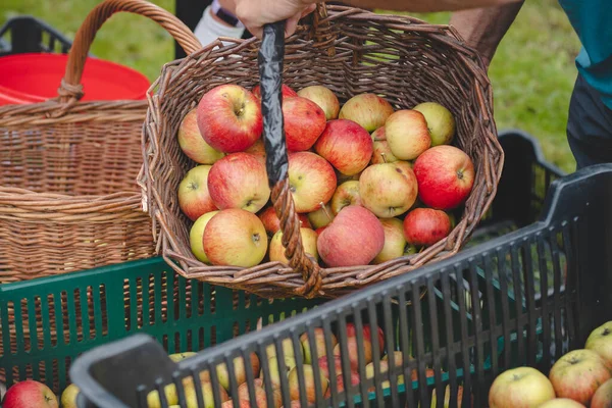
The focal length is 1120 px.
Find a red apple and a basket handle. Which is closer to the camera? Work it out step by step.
Red apple: at (230, 118), depth ≈ 127.6 cm
Basket handle: at (282, 156), depth ≈ 107.1 cm
Comparison: 107.1 < 127.6
Closer: basket handle
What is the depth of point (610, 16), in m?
1.261
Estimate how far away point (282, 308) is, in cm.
136.8
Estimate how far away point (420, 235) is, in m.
1.246
